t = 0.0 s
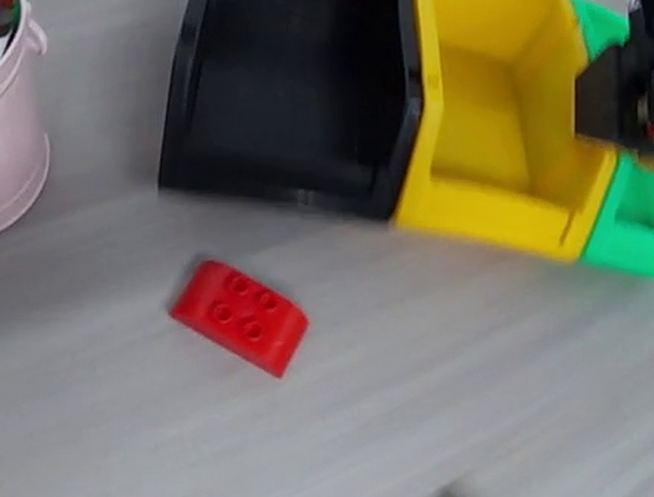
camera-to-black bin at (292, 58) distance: 15.2 inches.
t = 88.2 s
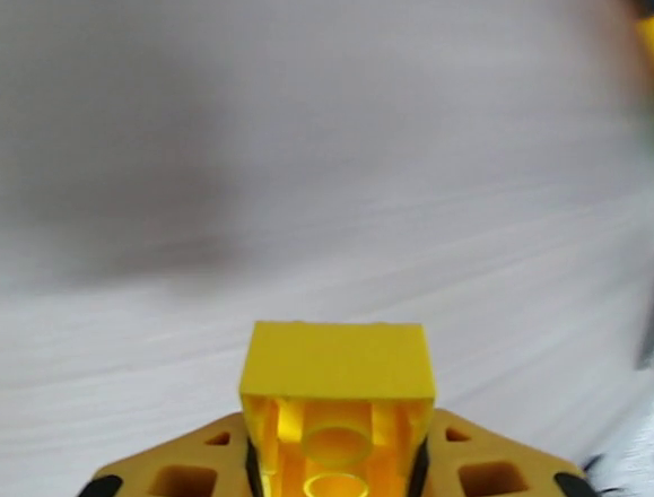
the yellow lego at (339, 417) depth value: 3.0 inches.
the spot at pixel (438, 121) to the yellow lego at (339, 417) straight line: 3.9 inches.
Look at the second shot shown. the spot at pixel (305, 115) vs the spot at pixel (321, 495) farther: The spot at pixel (305, 115).
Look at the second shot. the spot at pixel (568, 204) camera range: 8.0 inches.
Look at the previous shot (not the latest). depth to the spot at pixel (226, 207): 13.3 inches.
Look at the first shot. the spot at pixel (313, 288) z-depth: 13.2 inches.
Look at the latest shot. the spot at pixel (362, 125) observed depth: 5.1 inches.
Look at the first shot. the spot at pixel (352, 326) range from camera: 13.1 inches.
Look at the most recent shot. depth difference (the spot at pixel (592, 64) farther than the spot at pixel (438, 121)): 1.4 inches.
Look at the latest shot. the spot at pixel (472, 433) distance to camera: 3.1 inches.
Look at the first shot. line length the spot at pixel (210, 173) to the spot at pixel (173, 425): 5.0 inches.
